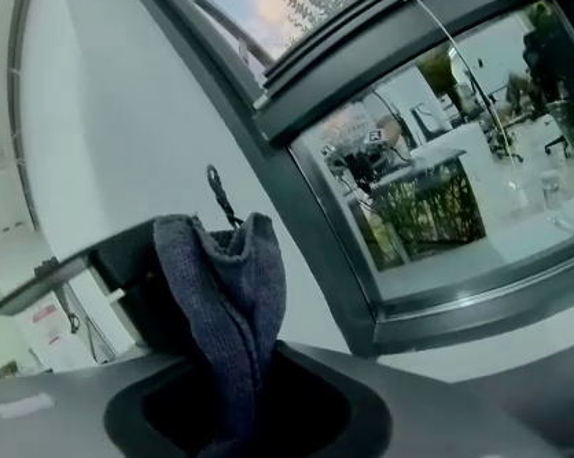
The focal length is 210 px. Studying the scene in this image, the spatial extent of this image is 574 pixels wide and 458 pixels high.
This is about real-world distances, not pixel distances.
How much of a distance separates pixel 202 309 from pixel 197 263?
0.018 meters

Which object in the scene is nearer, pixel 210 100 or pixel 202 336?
pixel 202 336

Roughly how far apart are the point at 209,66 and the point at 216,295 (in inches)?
19.33

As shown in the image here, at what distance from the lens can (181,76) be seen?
0.331 metres

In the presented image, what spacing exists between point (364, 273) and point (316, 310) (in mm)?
240

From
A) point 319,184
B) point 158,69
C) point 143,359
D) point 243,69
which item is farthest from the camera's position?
point 319,184

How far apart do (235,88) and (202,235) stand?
0.438m

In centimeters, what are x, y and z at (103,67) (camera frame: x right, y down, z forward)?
(-26.4, -25.4, 19.3)

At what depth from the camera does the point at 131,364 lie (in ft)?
0.181

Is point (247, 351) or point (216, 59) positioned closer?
point (247, 351)

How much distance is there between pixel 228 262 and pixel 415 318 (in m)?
0.579

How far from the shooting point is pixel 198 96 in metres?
0.347

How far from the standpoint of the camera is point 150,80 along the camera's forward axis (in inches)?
10.47

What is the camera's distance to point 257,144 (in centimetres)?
38.5

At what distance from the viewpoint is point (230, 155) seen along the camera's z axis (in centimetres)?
35.3

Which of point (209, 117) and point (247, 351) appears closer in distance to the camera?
point (247, 351)

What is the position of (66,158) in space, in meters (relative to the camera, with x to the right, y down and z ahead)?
(-0.410, -0.144, 0.253)

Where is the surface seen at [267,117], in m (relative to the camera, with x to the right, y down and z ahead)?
(-0.035, -0.228, 0.394)

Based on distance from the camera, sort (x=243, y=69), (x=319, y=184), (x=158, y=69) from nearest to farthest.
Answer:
(x=158, y=69) < (x=243, y=69) < (x=319, y=184)

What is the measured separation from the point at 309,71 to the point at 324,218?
31.0cm

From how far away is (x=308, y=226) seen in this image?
0.433 metres

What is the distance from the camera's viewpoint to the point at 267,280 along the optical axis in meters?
0.088

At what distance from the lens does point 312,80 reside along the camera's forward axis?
1.104ft
